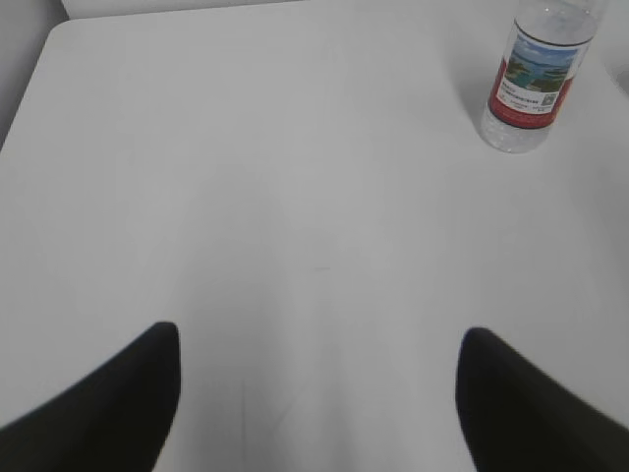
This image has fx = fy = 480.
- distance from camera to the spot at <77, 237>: 42.3 centimeters
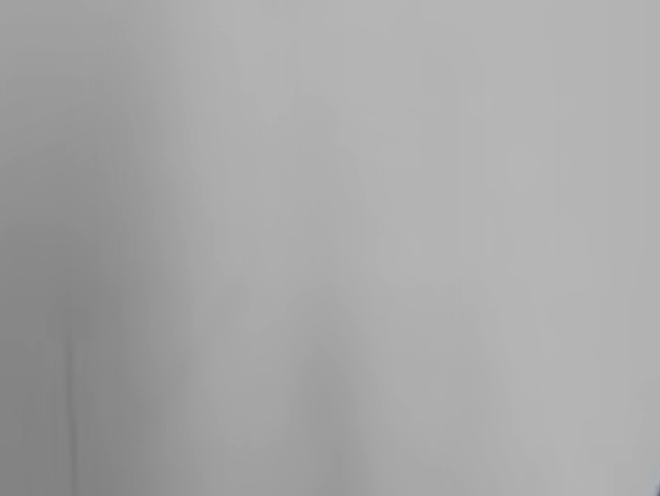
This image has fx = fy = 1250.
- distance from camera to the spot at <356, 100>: 33.8 centimeters
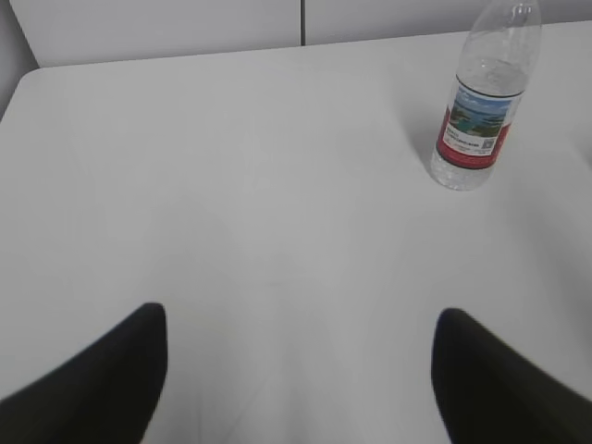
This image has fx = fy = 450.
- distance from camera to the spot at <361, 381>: 34.2 centimeters
